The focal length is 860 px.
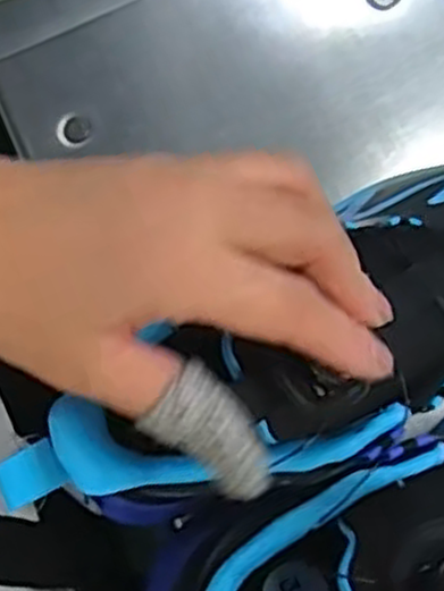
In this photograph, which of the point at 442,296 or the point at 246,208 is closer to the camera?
the point at 246,208

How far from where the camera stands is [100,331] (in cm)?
24.4

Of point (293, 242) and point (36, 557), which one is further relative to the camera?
point (36, 557)

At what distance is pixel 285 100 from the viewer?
433mm

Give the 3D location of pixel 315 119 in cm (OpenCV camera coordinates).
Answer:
(4.8, -9.0, 43.2)

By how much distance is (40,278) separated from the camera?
0.240 meters

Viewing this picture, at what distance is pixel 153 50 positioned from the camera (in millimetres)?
437

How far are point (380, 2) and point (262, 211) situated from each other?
0.787ft

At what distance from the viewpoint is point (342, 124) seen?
430mm

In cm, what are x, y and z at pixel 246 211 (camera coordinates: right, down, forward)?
(0.7, -2.5, 25.0)

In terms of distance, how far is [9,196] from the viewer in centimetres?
24.4

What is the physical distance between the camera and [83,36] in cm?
44.0

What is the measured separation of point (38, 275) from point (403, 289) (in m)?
0.142

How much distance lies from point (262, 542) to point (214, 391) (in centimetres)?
8.0

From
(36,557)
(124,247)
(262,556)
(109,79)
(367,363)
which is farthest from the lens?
(109,79)

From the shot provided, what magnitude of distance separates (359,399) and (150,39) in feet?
0.767

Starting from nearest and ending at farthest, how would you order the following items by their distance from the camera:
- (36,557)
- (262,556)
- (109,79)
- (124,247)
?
1. (124,247)
2. (262,556)
3. (36,557)
4. (109,79)

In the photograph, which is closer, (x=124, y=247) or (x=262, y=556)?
(x=124, y=247)

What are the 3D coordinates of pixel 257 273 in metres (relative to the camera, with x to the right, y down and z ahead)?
(0.010, -0.006, 0.246)

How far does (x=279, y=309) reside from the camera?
0.249 metres

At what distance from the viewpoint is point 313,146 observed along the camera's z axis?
1.418ft

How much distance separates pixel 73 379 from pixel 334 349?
78 mm

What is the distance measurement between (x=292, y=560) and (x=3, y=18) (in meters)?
0.306
